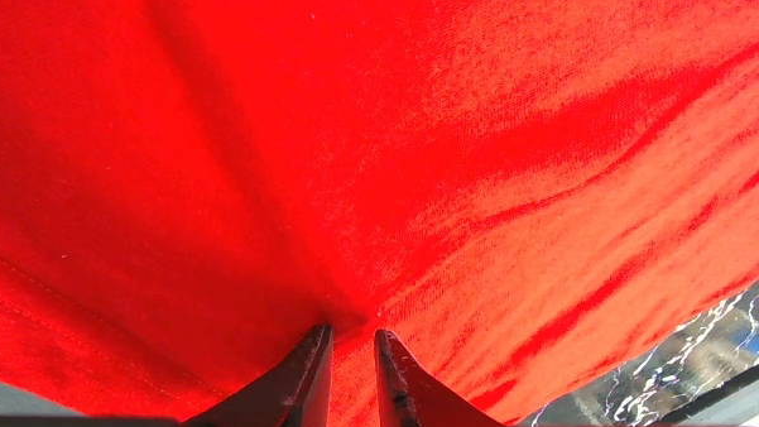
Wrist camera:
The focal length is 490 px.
**I need to center on the cloth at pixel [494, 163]. Shift left or right?**
right

**How much further along its pointing direction must the tool tip go to reach the level of the cloth? Answer in inches.**
0.9 inches

